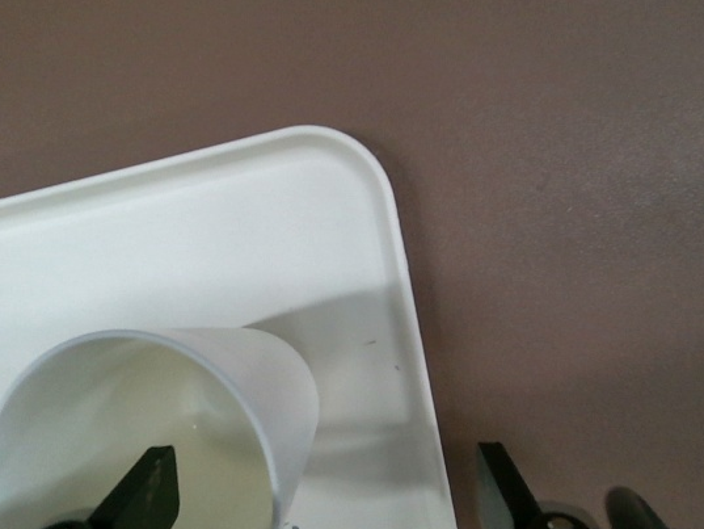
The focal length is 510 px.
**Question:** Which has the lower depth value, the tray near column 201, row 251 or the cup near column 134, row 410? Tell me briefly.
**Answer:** The cup, I think.

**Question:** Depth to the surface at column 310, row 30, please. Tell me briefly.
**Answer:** Somewhere near 0.197 meters.

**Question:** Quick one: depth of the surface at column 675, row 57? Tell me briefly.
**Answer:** That's 0.175 meters.

